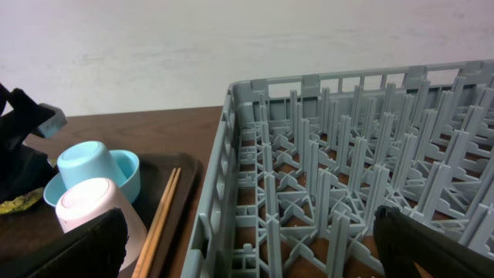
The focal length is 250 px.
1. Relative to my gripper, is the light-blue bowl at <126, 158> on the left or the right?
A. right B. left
B
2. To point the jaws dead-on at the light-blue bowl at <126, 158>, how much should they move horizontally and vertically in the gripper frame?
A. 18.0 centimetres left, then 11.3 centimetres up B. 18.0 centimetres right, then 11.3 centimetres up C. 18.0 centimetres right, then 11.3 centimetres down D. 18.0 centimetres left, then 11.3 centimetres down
D
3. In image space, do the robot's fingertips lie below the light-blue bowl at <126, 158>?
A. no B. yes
B
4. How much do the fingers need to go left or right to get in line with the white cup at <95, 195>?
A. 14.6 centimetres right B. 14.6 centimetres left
B
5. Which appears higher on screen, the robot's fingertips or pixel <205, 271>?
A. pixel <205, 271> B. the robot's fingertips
B
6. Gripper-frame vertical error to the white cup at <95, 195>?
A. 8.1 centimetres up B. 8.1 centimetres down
B
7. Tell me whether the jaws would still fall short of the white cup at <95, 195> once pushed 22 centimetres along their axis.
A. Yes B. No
B
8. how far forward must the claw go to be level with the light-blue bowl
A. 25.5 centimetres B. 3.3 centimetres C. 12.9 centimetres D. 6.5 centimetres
A
